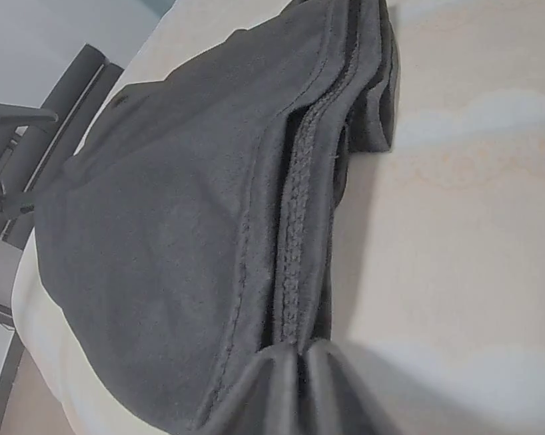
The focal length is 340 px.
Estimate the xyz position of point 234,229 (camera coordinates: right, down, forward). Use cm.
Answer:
(-1.2, 0.4, 11.6)

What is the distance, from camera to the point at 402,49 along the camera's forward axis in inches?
5.09

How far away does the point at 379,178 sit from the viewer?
11.1 cm

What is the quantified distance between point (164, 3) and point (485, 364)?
249.9cm

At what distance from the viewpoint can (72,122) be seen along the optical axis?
1.728m

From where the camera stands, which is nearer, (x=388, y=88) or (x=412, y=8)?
(x=388, y=88)

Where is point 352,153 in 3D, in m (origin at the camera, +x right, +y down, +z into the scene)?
(0.029, -0.023, 0.121)

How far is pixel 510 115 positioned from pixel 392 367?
7.8cm

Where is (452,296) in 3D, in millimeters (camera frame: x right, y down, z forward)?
(44, 21, 80)

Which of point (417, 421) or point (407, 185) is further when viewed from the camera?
point (407, 185)

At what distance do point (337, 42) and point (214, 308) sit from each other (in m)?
0.104

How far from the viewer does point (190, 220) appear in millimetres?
132

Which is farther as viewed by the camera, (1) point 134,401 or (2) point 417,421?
(1) point 134,401

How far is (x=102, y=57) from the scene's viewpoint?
1843mm

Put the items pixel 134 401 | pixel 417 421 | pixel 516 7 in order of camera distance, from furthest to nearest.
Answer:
1. pixel 134 401
2. pixel 516 7
3. pixel 417 421

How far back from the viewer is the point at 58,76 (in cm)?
190.3

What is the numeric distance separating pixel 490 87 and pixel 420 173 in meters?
0.037

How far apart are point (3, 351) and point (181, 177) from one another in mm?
2785

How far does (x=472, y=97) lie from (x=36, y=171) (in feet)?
6.505

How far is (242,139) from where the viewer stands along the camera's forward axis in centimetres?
12.6

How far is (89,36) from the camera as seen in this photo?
1.748m

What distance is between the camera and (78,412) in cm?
19.2

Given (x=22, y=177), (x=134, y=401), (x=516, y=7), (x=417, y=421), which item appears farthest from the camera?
(x=22, y=177)
